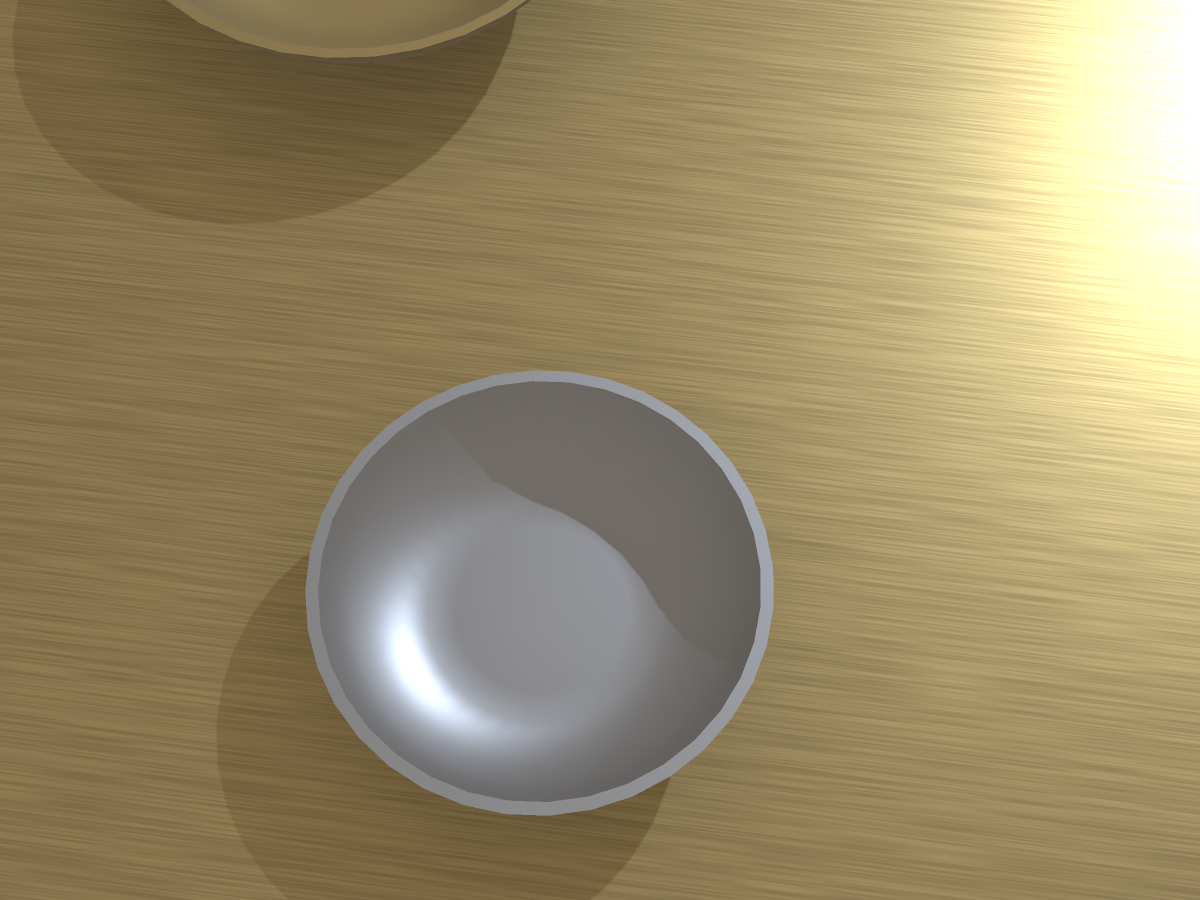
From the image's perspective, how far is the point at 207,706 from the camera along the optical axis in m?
0.376

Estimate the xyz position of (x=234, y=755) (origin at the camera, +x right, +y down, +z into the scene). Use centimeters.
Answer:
(-8.8, 7.4, 37.1)

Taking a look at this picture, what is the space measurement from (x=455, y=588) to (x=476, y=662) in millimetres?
20

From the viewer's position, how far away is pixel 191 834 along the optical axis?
364 mm

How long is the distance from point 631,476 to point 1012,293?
121 mm

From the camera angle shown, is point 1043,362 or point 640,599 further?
point 1043,362

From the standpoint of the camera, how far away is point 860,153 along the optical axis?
1.448 feet

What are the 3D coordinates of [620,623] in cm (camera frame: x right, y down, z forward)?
(0.5, 4.3, 38.0)

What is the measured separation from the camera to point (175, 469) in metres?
0.401

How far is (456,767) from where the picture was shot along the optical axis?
0.354 m

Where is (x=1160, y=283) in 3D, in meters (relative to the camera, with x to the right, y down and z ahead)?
(0.154, -0.046, 0.424)

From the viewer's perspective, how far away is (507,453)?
0.393m

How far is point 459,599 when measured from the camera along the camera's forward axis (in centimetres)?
38.3

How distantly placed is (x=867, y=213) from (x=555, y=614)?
0.147 m

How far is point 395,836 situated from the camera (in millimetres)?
363

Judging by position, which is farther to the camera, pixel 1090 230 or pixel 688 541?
pixel 1090 230

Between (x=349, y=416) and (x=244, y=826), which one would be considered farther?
(x=349, y=416)

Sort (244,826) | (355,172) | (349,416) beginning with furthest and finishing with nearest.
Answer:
(355,172) > (349,416) > (244,826)

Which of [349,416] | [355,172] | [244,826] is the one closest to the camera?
[244,826]

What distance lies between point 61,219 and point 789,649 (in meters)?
0.234

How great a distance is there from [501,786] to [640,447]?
0.301ft

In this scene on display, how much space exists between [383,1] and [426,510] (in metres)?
0.166

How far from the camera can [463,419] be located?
0.386 meters
